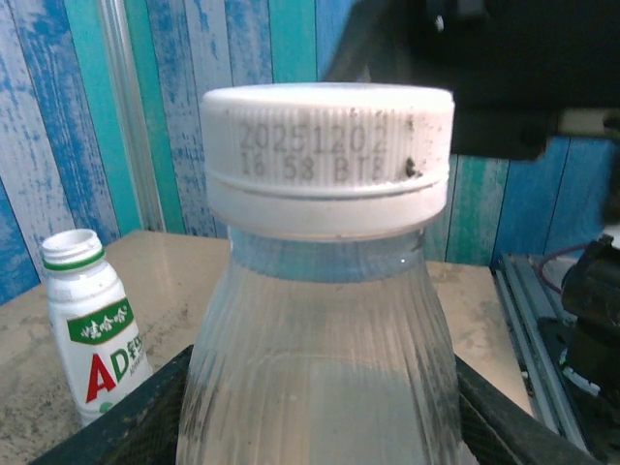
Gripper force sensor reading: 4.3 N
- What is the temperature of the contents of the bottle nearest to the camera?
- The temperature cannot be determined from the photo.
- What is the range offset of the point at (145, 97) behind the point at (435, 378)?
- Approximately 0.700 m.
- Estimate the real-world distance between the point at (145, 97) and the point at (502, 180).
- Approximately 0.697 m.
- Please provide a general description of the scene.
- A clear plastic bottle with a white cap stands upright in the foreground, close to the camera, with dark gripper parts around it. A smaller white bottle with green and red markings stands on a brown surface to the left. Behind them is a backdrop of blue and teal vertical boards with a weathered appearance.
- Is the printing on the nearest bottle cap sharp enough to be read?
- Yes, it is mostly legible.
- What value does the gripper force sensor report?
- 4.3 N
